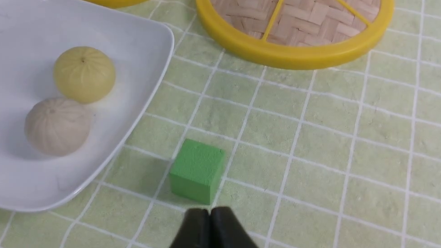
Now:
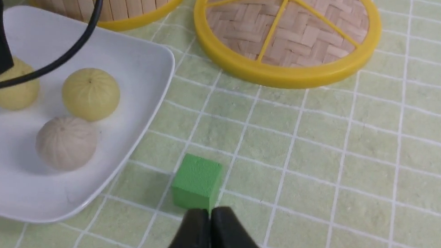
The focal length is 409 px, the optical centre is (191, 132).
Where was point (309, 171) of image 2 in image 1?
[316, 158]
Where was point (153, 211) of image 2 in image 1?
[149, 199]
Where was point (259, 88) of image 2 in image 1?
[264, 69]
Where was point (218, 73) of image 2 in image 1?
[221, 53]
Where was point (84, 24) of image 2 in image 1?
[77, 0]
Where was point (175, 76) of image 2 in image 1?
[174, 56]
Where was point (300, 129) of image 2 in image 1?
[307, 113]
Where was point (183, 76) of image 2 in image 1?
[183, 56]
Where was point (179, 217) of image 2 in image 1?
[177, 207]
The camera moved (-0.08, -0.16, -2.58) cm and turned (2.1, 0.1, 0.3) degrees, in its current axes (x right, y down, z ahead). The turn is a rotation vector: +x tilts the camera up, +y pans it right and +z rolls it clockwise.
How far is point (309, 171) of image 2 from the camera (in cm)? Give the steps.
In image 1: (316, 158)
Lens distortion: small
Without the rotation = (316, 158) rotated by (-2.1, -0.1, -0.3) degrees = (316, 172)
Disparity in x = 316 − 309 = 7 px, too small to triangulate
Estimated depth ≈ 38.4 cm
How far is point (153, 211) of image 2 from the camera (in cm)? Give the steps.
In image 1: (149, 199)
Lens distortion: small
Without the rotation = (149, 199) rotated by (-2.1, -0.1, -0.3) degrees = (148, 215)
Disparity in x = 148 − 153 = -5 px, too small to triangulate
Estimated depth ≈ 36.1 cm
